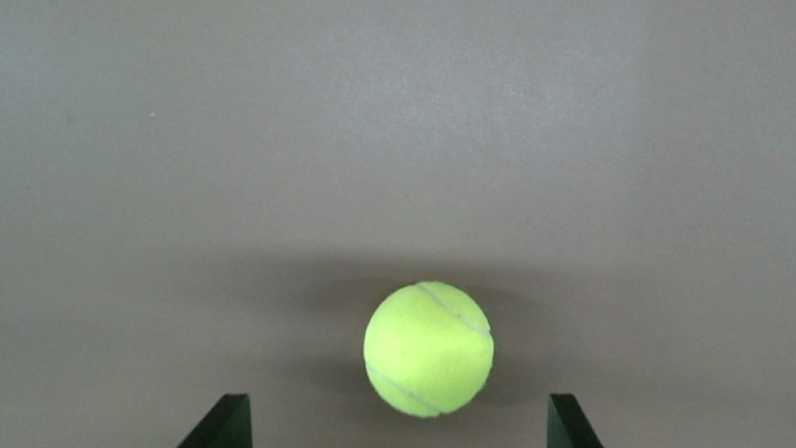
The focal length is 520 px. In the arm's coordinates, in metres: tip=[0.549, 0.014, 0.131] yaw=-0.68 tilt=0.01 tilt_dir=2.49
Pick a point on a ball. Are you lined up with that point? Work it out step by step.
Ball: at (429, 349)
Where the gripper would land: (413, 321)
Offset right in the image ≈ 0.008 m
Offset up in the image ≈ -0.013 m
Image right, in the arm's axes = (cos(yaw), sin(yaw)) = (cos(-0.68), sin(-0.68)) = (0.778, -0.629)
Image up, in the arm's axes = (-sin(yaw), cos(yaw)) = (0.629, 0.778)
Move = offset right · image right + offset up · image up = 0.008 · (0.778, -0.629) + (-0.013) · (0.629, 0.778) = (-0.002, -0.015) m
New position = tip + move = (0.549, 0.014) + (-0.002, -0.015) = (0.547, -0.001) m
Length of the move = √((-0.002)² + (-0.015)²) = 0.015 m
Lined up (within 0.02 m)? 0.015 < 0.02, so yes
